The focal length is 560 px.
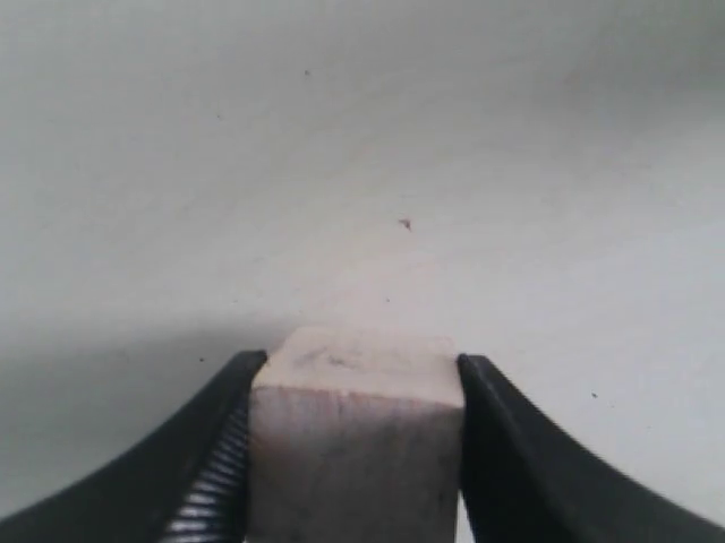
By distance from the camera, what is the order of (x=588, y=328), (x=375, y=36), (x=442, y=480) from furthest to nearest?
(x=588, y=328)
(x=375, y=36)
(x=442, y=480)

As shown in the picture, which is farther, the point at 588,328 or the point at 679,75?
the point at 588,328

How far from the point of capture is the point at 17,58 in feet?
0.42

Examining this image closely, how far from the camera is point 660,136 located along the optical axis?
5.48 inches

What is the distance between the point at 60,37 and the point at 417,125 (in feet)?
0.27

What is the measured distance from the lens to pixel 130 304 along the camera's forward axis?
15.1 cm

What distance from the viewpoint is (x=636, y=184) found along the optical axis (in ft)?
0.47

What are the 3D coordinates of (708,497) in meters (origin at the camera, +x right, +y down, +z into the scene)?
(0.113, 0.081, 0.182)

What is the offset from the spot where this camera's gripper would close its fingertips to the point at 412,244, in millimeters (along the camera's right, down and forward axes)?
(12, -32, 27)

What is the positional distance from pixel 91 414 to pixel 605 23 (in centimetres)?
17.0

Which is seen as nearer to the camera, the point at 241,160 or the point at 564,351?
the point at 241,160

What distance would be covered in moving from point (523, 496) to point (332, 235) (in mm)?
84

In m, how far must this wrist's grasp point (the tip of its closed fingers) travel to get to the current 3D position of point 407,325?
0.04

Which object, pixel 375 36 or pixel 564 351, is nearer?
pixel 375 36

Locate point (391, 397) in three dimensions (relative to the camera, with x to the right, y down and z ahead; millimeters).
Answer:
(5, 26, 95)

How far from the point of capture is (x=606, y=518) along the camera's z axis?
0.06 metres

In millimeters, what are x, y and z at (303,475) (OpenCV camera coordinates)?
(-7, 30, 72)

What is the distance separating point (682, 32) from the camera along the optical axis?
131 mm

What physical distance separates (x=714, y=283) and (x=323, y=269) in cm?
10.7

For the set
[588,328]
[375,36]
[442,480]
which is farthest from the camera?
[588,328]

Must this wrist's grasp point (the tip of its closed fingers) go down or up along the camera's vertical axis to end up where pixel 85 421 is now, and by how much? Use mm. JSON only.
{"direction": "down", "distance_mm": 19}

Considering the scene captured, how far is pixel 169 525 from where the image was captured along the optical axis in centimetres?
6.4

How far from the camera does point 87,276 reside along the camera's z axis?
0.15 metres

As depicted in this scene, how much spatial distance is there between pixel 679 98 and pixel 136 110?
0.426ft

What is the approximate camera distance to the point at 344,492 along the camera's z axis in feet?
0.23

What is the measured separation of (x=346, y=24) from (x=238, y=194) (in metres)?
0.05

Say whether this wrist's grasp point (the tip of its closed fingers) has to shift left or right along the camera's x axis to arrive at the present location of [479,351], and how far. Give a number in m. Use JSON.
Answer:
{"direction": "right", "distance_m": 0.032}
